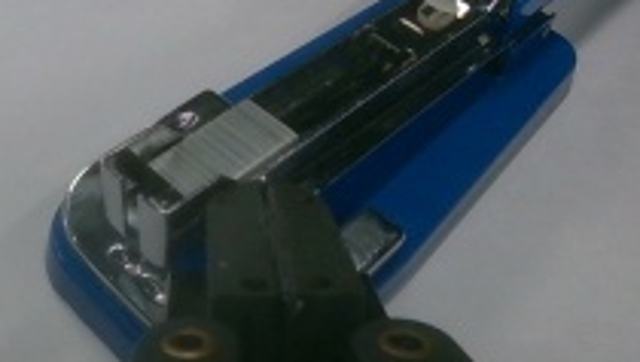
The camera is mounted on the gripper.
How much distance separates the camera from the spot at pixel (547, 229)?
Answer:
15.3 centimeters
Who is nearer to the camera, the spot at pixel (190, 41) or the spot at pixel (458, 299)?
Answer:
the spot at pixel (458, 299)
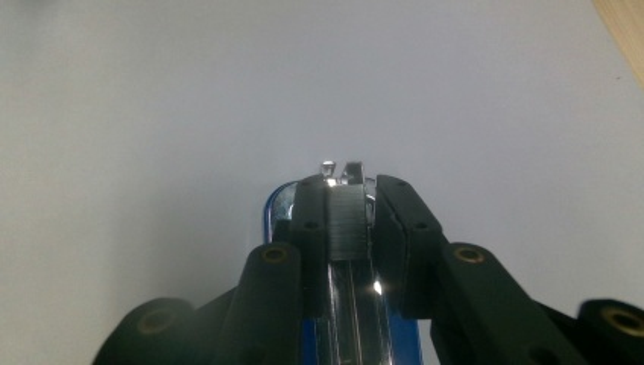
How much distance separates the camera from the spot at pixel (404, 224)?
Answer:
7.4 centimeters
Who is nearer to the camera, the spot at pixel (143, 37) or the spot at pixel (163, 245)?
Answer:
the spot at pixel (163, 245)
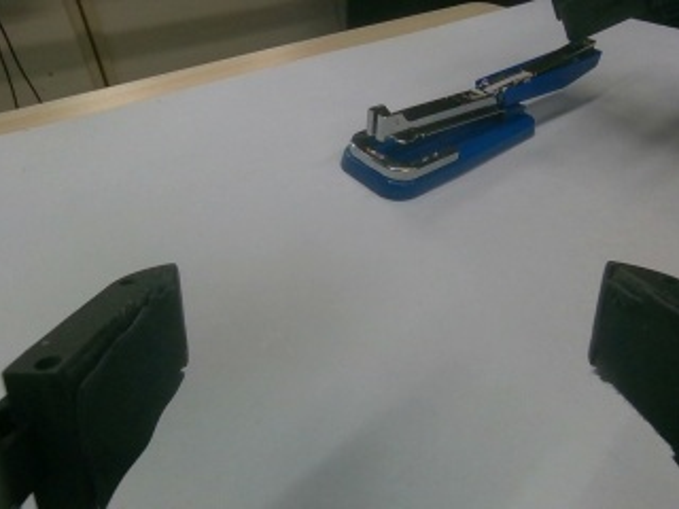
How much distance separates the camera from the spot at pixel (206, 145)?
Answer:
30.0 centimeters
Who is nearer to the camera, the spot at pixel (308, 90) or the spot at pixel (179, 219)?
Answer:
the spot at pixel (179, 219)
